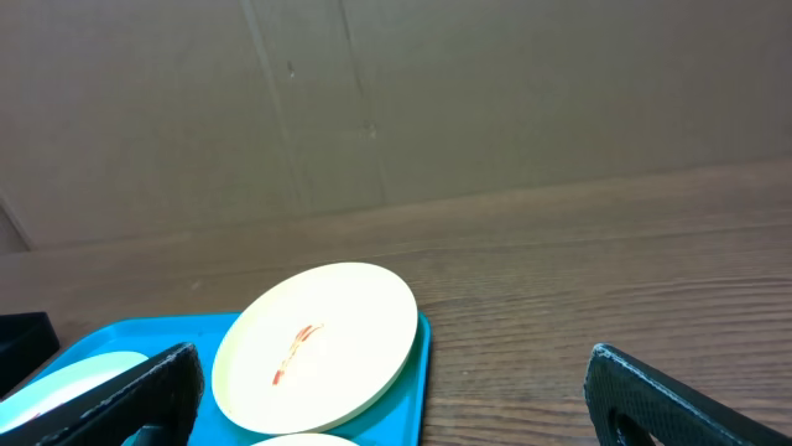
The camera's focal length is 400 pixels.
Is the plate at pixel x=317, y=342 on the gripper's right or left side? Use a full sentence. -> The plate at pixel x=317, y=342 is positioned to the gripper's left.
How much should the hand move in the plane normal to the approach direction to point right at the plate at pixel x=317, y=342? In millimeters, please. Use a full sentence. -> To line the gripper up with the plate at pixel x=317, y=342 in its own frame, it should move 71 millimetres to the left and 186 millimetres down.
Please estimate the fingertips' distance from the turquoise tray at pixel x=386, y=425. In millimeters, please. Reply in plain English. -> Straight-line range from the fingertips to the turquoise tray at pixel x=386, y=425: 223 millimetres.
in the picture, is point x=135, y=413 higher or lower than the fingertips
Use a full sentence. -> Point x=135, y=413 is lower in the picture.
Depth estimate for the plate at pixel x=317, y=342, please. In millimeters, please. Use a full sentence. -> The plate at pixel x=317, y=342 sits 373 millimetres from the camera.
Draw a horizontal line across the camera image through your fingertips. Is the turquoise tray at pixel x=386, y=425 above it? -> No.
